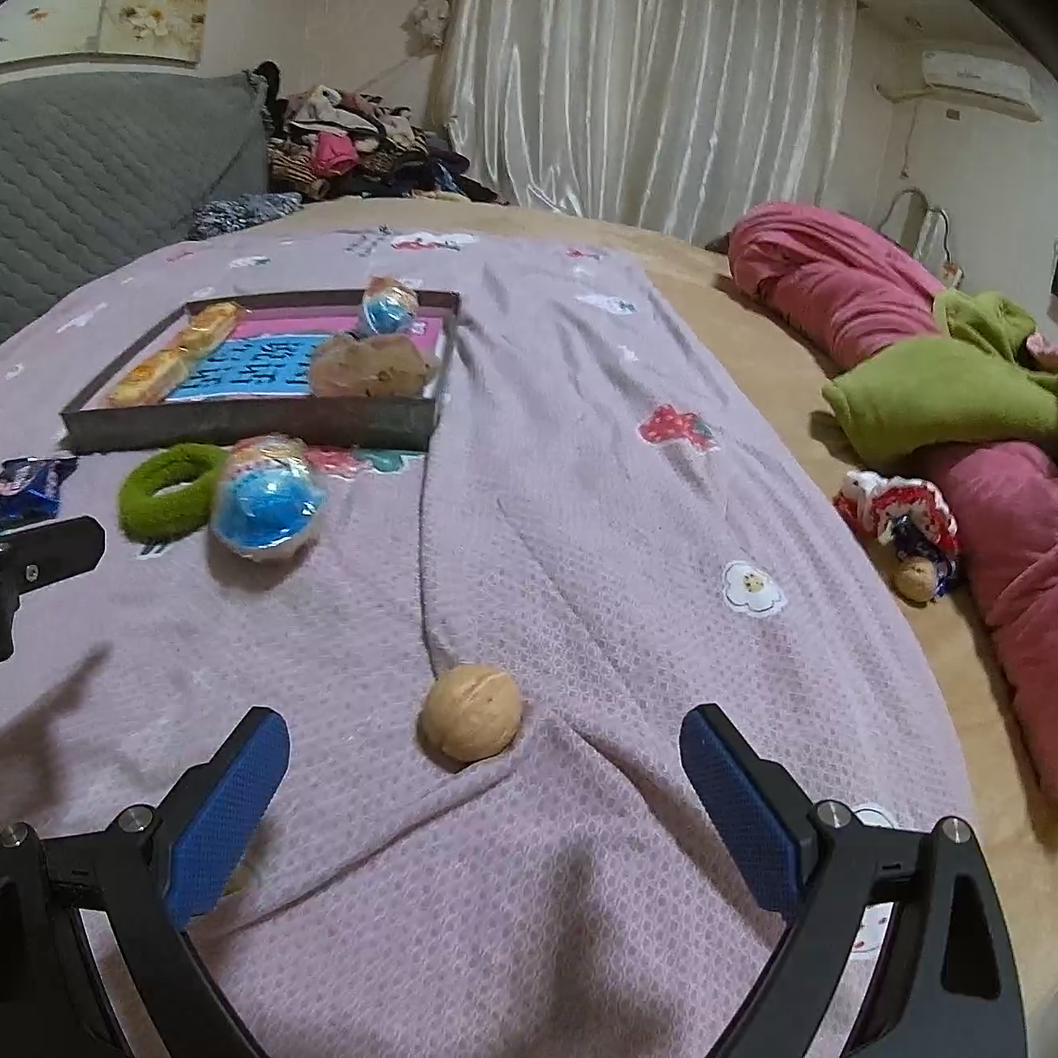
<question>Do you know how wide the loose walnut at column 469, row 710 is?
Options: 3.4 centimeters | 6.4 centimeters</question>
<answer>3.4 centimeters</answer>
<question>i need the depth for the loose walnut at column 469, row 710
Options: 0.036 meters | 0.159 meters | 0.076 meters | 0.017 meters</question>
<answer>0.159 meters</answer>
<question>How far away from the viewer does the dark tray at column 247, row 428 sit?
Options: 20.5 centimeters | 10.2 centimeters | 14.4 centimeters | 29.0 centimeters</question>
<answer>29.0 centimeters</answer>
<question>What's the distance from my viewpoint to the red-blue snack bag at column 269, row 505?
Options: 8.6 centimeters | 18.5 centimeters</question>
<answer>18.5 centimeters</answer>
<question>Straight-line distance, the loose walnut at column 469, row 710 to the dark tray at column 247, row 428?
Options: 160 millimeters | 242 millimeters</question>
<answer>242 millimeters</answer>
